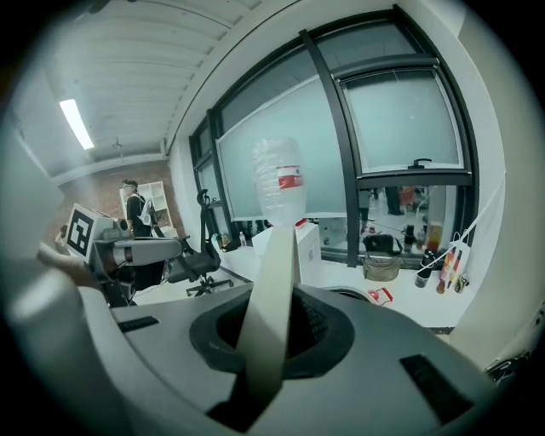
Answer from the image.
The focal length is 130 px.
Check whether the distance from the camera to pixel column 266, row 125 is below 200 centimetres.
Yes
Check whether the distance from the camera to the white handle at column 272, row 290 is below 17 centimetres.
Yes
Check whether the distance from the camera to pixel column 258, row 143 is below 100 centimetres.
Yes
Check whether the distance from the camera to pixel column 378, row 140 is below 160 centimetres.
Yes
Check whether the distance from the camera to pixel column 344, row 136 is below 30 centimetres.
No
